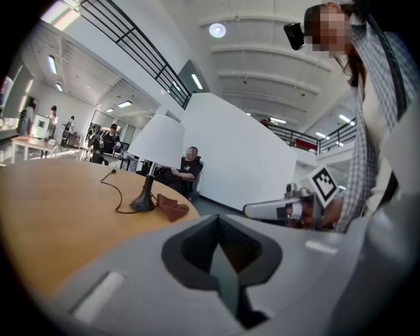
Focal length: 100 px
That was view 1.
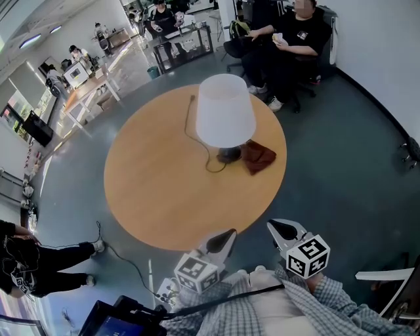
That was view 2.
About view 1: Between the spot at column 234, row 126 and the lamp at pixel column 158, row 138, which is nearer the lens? the lamp at pixel column 158, row 138
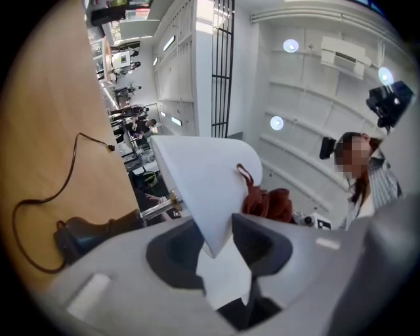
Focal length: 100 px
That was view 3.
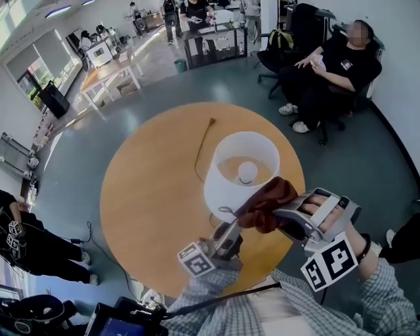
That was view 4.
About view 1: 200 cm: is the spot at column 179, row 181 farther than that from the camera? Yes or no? no
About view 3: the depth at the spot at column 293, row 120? around 331 cm
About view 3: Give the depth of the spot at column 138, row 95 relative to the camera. around 388 cm
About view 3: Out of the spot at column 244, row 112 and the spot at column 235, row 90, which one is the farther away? the spot at column 244, row 112
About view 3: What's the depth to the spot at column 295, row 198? around 402 cm
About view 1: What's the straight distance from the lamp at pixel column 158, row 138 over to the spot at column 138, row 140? around 7 cm
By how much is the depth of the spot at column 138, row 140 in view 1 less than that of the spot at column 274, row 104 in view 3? 342 cm
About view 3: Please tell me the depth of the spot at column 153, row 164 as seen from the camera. around 237 cm
